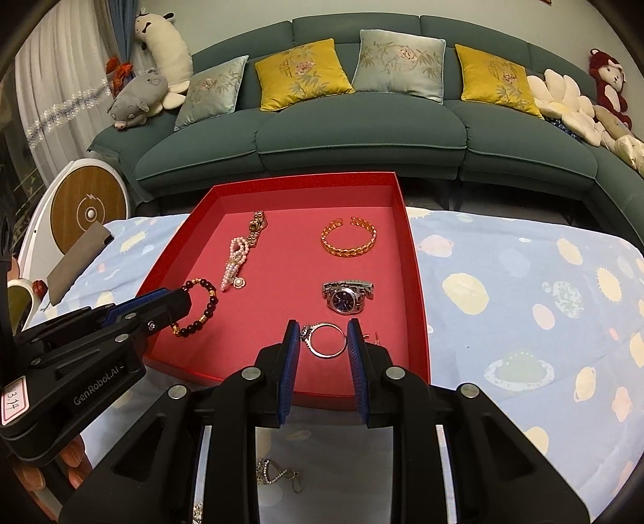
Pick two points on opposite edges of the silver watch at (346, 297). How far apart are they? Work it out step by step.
Physical size: about 4.2 cm
Endpoints: (324, 297), (372, 297)
Apparent size = 372 - 324 = 48 px
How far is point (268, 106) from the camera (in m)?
0.922
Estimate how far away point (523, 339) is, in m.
0.152
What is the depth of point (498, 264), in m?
0.211
